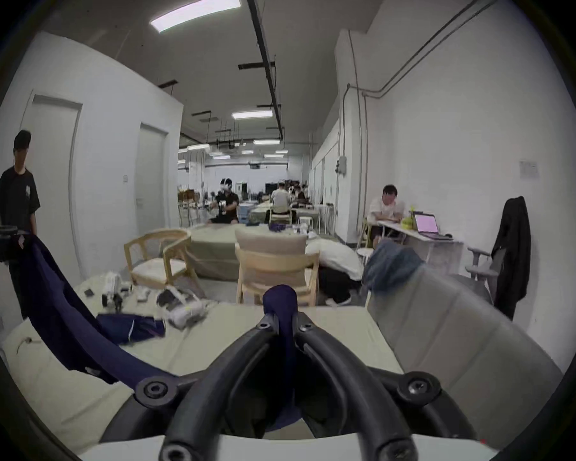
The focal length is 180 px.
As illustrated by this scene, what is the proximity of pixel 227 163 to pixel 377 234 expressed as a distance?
6.85 metres

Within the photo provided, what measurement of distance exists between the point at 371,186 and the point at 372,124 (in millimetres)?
1260

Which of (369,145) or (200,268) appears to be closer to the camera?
(200,268)

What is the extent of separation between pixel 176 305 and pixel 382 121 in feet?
13.37

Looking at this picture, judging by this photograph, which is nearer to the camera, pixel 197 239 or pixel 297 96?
pixel 197 239

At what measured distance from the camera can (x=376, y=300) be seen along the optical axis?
743 millimetres

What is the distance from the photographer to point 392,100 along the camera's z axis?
93.87 inches

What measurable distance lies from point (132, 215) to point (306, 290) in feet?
9.09

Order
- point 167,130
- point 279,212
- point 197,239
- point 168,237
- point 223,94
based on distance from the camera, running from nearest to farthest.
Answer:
point 168,237 → point 197,239 → point 167,130 → point 279,212 → point 223,94

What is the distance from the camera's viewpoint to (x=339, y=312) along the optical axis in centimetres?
83.0

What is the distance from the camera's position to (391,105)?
8.043 ft

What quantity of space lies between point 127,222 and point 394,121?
4.62 meters

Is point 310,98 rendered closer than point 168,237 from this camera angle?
No

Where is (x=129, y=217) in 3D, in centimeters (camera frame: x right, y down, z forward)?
(-238.1, -21.3, 203.7)

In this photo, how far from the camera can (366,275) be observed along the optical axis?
2.349ft

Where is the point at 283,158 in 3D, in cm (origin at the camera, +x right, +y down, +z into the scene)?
(-18.5, -295.2, 711.9)

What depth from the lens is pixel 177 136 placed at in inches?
117.53

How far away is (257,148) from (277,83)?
2842 millimetres

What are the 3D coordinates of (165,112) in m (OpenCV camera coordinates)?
(-2.292, -2.230, 2.421)

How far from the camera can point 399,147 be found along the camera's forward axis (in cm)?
241.8

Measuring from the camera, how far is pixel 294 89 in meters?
5.57

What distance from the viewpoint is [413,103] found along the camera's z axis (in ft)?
6.01

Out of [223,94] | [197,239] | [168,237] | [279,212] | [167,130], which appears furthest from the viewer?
[223,94]
